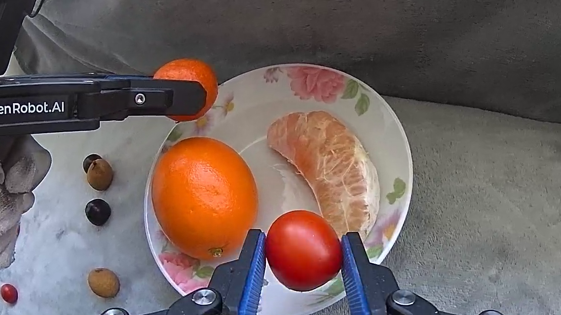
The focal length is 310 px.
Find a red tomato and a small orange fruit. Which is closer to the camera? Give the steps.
Red tomato: at (302, 246), depth ≈ 10.8 cm
Small orange fruit: at (203, 188), depth ≈ 15.2 cm
Comparison: 10.8 < 15.2
Closer to the camera: red tomato
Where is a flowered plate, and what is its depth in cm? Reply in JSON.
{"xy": [258, 97], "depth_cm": 22.9}
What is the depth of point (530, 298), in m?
0.130
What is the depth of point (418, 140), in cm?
20.2
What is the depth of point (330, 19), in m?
0.181
